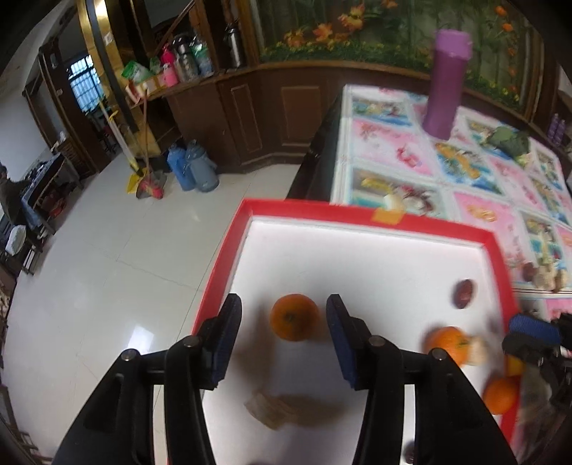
Depth estimate for the tangerine near (293, 316), please.
a. 0.569 m
b. 0.273 m
c. 0.063 m
d. 0.131 m
d.
What is the depth value of point (354, 147)?
a. 0.504 m
b. 0.156 m
c. 0.087 m
d. 0.281 m
d.
From the camera, how far is the tiled floor near (107, 268)?
a. 0.589 m
b. 1.234 m
b.
How far is the red-rimmed tray near (357, 211) from where the picture was taken?
a. 0.308 m
b. 0.105 m
c. 0.180 m
d. 0.061 m
c.
Camera distance of point (245, 179)?
a. 8.043 m
b. 4.612 m
c. 1.517 m
d. 2.645 m
c.
Tell me the distance from the viewpoint to point (235, 123).
a. 0.634 m
b. 1.227 m
c. 4.598 m
d. 2.376 m
b.
